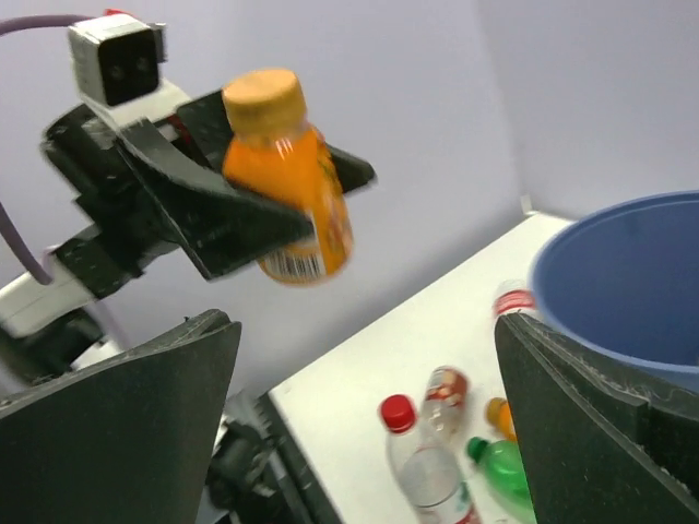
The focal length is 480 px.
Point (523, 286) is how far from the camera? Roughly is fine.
0.79 meters, roughly.

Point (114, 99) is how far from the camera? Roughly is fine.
0.28 meters, roughly.

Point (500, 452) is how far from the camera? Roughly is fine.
0.54 meters, roughly.

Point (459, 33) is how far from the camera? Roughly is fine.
0.90 meters, roughly.

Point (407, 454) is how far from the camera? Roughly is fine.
0.42 meters, roughly.

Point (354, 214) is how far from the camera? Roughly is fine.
0.91 meters, roughly.

